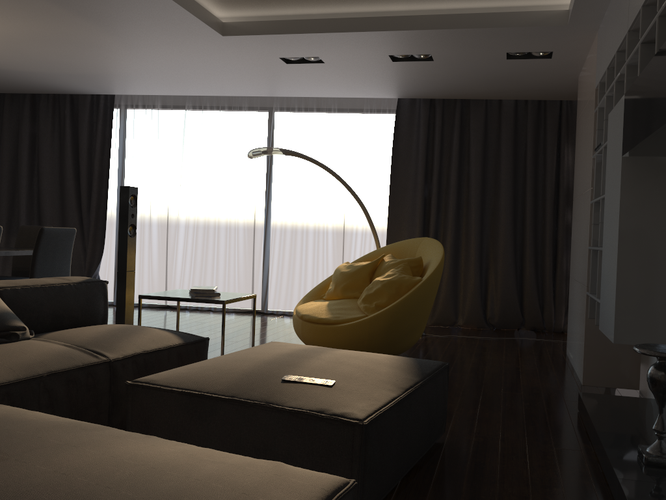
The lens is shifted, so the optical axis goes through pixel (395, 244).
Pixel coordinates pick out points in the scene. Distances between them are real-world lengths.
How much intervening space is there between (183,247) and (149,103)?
5.94 ft

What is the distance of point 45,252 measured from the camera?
4456 millimetres

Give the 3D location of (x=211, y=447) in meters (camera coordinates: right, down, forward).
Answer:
(-0.68, 0.74, 2.09)

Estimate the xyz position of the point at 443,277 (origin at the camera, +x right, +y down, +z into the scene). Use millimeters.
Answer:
(533, 363, 6358)

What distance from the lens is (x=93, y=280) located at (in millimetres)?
3501

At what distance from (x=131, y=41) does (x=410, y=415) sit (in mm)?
4013

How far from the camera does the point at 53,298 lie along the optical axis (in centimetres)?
319

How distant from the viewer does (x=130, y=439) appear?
1599 millimetres

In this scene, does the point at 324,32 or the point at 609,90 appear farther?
the point at 324,32

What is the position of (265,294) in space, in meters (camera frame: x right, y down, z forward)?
(-1.57, 0.61, 6.91)

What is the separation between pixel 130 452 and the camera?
148 centimetres

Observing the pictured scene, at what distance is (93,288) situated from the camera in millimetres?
3459

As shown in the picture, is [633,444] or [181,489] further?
[633,444]

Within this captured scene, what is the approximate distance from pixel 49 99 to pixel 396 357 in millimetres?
6332

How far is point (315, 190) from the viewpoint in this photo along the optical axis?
6.86 m

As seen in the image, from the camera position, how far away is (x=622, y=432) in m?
2.73

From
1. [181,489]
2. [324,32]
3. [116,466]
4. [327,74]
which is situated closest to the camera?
[181,489]

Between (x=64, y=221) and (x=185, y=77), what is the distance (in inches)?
107

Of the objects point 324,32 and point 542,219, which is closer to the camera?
point 324,32

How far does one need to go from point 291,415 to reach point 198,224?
5397mm

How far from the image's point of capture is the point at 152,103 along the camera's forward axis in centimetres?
698

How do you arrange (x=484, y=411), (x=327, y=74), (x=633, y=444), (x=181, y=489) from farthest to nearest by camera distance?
(x=327, y=74), (x=484, y=411), (x=633, y=444), (x=181, y=489)

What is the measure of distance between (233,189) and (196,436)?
5.15 metres
